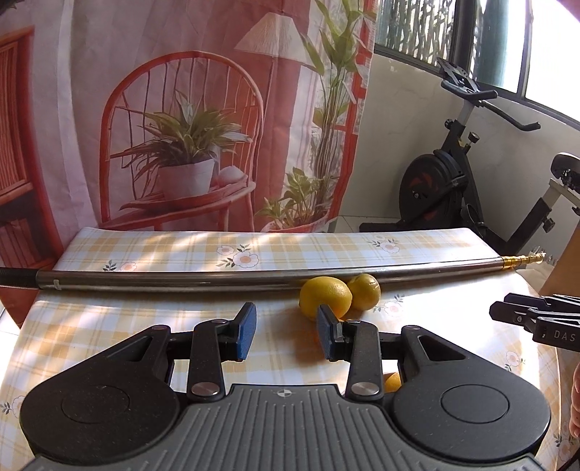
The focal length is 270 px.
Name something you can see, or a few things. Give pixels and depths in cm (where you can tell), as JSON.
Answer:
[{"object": "larger lemon", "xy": [325, 298]}, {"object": "smaller lemon", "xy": [363, 291], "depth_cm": 32.5}]

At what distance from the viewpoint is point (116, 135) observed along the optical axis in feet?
1.35

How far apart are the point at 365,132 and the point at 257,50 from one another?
3.172 feet

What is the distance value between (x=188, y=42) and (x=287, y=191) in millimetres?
556

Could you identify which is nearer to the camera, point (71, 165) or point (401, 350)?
point (401, 350)

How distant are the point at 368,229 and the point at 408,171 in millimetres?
412

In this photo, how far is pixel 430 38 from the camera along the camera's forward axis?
112.7 cm

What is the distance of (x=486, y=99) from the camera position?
63.9cm

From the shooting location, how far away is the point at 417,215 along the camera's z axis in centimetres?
129.7

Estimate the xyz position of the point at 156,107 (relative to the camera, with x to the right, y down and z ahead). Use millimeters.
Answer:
(-252, -270, 441)

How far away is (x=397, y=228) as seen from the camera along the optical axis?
4.699 ft

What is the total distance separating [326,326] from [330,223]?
1.07 m

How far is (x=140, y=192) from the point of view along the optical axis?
51.3 cm

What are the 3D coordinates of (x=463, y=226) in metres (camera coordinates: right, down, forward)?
(0.650, -0.068, 0.834)

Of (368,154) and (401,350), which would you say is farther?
(368,154)

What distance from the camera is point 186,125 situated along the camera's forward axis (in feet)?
1.67

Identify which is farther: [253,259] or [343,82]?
[343,82]

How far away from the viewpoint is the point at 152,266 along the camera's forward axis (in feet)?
1.21
